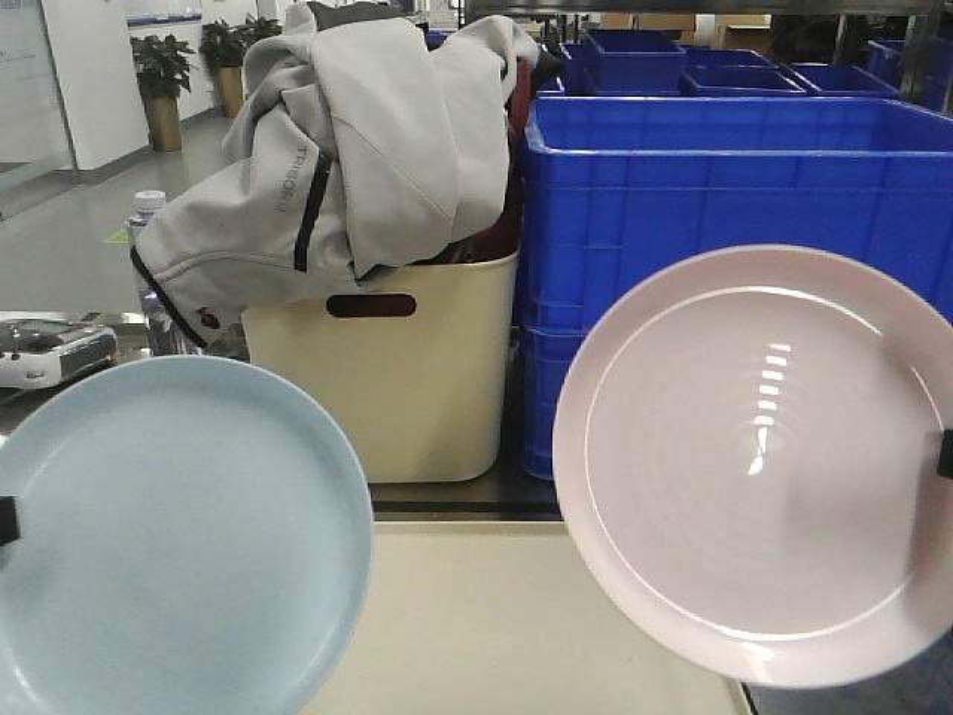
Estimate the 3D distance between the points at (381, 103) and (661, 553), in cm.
35.5
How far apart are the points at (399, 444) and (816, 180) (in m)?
0.425
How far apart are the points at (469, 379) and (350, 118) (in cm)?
25.8
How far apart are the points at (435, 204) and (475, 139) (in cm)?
7.5
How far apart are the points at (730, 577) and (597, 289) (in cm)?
33.9
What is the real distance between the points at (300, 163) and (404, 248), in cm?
9.2
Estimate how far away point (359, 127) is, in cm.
49.8
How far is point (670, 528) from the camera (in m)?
0.345
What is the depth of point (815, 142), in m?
0.867
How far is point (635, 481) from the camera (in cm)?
35.0
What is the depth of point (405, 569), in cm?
61.5
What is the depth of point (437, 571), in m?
0.614
